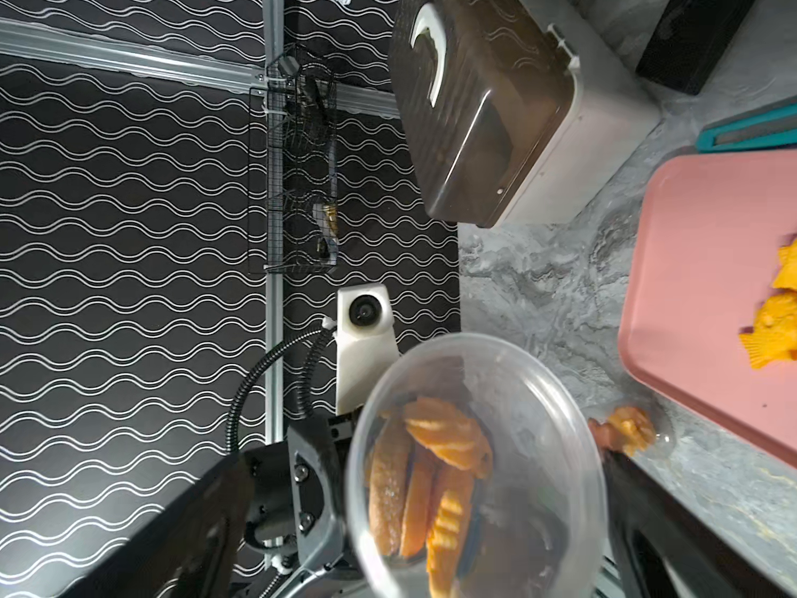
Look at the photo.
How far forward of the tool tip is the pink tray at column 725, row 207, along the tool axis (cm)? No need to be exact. The pink tray at column 725, row 207 is 25 cm ahead.
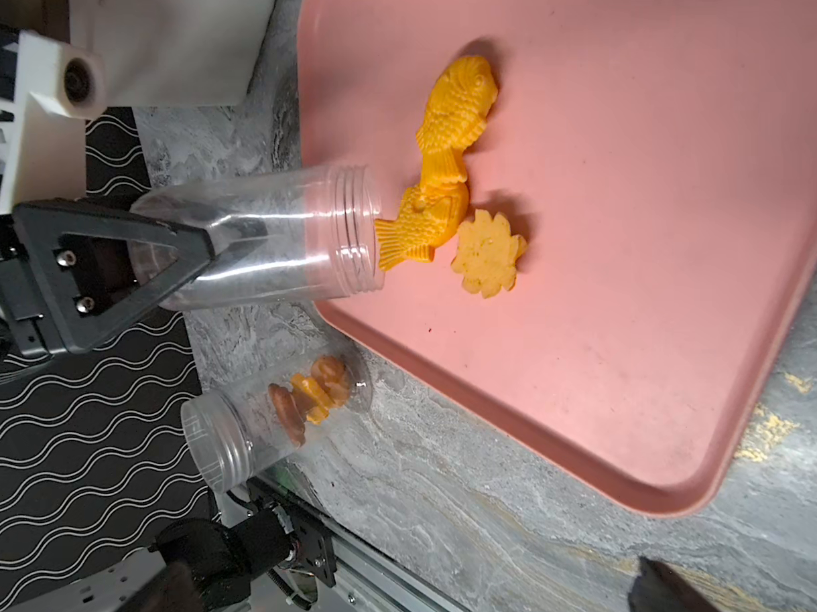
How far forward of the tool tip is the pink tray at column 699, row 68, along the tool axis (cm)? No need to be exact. The pink tray at column 699, row 68 is 12 cm ahead.
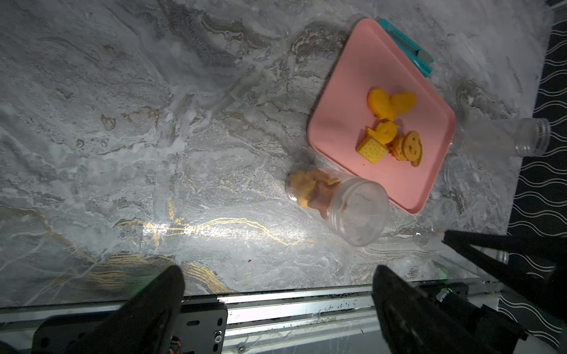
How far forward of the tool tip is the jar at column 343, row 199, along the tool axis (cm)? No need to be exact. The jar at column 343, row 199 is 10 cm ahead.
